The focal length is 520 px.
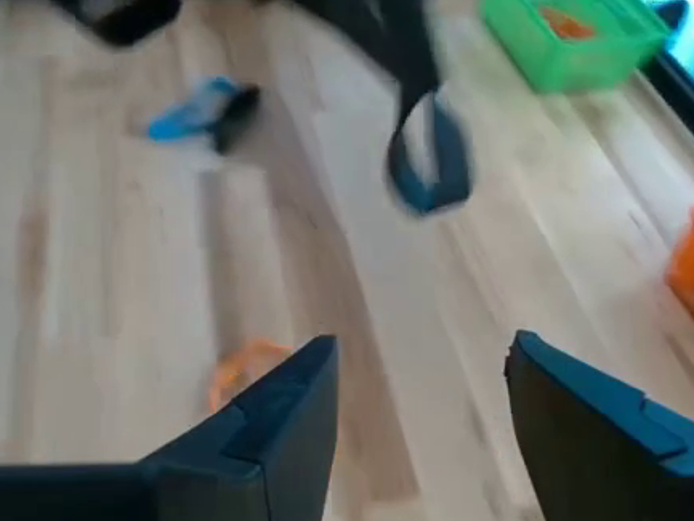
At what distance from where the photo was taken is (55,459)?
249 millimetres

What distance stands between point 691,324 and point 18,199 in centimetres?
42.9

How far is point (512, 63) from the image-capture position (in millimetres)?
458

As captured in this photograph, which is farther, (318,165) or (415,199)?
(318,165)

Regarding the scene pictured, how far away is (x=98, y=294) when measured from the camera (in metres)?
0.299

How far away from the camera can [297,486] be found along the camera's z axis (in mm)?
70

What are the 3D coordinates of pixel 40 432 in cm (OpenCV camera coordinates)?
(-14.6, 8.2, 25.5)

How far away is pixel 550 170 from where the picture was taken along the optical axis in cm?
38.5

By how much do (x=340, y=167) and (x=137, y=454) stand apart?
21.8cm

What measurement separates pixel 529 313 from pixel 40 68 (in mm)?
393

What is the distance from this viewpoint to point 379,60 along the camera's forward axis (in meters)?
0.164

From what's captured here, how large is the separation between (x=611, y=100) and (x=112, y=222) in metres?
0.408

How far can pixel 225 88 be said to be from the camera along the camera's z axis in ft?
1.323

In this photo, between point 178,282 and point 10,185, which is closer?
point 178,282

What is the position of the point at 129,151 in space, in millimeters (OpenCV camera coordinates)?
(-147, -74, 361)

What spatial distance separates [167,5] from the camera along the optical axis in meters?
0.198

